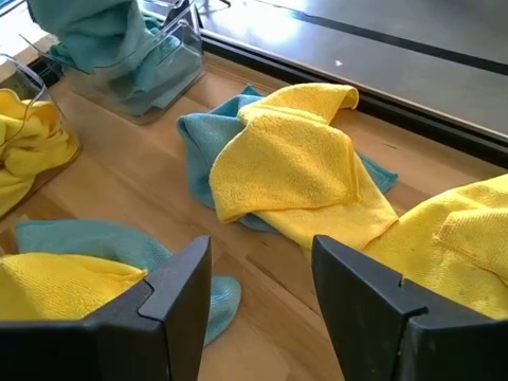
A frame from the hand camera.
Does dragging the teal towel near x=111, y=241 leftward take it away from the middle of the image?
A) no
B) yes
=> B
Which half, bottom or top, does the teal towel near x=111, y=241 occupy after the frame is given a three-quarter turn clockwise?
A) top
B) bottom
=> B
